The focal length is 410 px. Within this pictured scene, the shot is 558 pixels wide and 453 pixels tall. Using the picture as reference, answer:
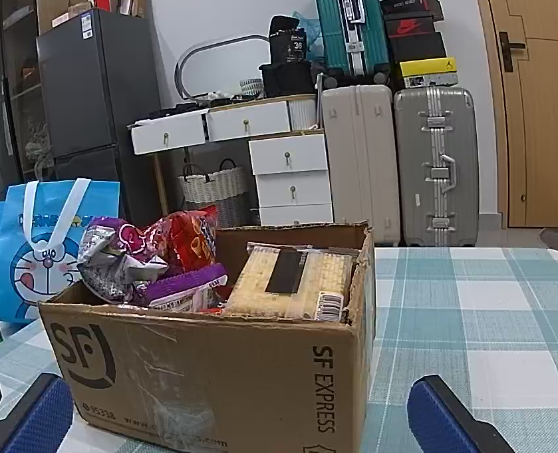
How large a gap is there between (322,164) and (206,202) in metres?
0.643

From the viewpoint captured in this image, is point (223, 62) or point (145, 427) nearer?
point (145, 427)

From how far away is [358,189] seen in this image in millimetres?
1903

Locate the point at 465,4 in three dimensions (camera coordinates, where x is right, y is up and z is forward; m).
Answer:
(1.145, 1.359, 2.028)

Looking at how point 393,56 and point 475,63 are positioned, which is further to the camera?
point 475,63

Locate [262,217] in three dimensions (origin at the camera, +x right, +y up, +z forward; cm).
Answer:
(-8.3, 4.7, 207.4)

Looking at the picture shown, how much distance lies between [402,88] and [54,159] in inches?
84.98

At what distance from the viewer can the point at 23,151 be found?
2.622 meters

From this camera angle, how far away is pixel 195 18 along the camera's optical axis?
8.028 feet

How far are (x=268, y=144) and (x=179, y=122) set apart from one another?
48.4 cm

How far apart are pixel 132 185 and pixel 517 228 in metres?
2.368

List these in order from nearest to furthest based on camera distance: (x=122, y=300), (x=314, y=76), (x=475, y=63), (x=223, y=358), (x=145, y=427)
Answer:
(x=223, y=358) → (x=145, y=427) → (x=122, y=300) → (x=314, y=76) → (x=475, y=63)

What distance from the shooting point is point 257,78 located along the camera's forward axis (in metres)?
2.370

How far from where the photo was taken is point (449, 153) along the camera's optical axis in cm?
171.3

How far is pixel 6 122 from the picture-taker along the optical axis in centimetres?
255.8

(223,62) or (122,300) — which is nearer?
(122,300)

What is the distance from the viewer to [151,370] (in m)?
0.203

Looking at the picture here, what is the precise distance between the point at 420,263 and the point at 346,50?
1.557 metres

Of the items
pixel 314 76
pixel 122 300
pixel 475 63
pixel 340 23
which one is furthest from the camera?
pixel 475 63

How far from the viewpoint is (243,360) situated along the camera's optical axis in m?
0.181

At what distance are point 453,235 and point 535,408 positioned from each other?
1.711m

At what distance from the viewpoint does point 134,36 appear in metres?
2.353

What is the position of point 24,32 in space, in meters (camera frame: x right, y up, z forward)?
(-1.786, 1.473, 2.299)
